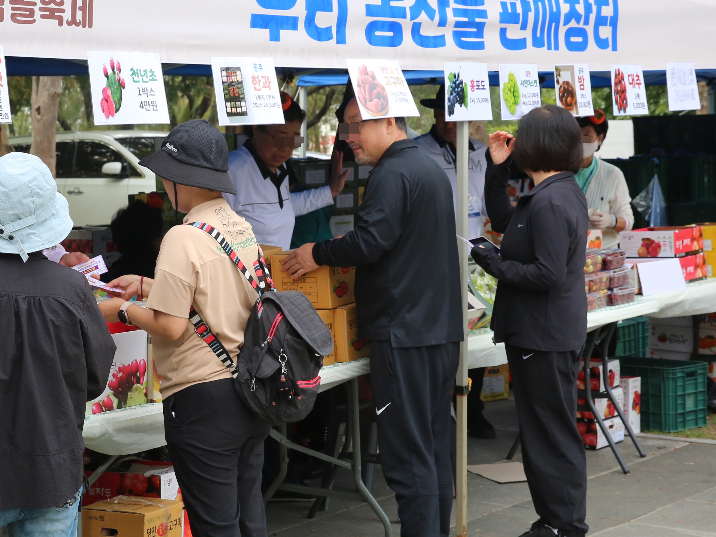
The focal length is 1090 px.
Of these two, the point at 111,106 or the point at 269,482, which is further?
the point at 269,482

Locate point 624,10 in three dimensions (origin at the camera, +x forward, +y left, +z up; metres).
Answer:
(5.68, -1.38, 1.34)

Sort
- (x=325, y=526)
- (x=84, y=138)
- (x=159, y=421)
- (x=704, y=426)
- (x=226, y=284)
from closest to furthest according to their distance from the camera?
(x=226, y=284) < (x=159, y=421) < (x=325, y=526) < (x=704, y=426) < (x=84, y=138)

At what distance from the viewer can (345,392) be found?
5.73 meters

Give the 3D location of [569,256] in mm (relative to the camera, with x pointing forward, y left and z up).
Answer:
(4534, -866, 51)

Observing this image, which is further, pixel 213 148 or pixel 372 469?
pixel 372 469

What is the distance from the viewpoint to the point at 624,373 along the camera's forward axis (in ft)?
24.2

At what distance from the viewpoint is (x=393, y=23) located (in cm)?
444

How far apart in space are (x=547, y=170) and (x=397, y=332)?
94cm

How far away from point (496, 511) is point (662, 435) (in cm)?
205

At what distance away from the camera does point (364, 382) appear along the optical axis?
6065 mm

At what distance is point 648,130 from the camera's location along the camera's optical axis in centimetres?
1114

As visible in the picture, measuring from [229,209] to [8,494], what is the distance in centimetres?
115

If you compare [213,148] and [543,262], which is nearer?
[213,148]

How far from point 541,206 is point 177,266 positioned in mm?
1798

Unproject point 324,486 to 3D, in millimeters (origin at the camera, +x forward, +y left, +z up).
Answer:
(5666, 173, -1127)

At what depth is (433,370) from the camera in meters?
4.39

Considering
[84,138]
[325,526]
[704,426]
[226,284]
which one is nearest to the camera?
[226,284]

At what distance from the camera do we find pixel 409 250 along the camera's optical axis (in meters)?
4.27

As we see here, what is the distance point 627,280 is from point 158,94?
3.63 meters

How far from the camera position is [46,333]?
2700mm

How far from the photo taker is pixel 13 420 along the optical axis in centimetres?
270

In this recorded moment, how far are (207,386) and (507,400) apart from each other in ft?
17.0
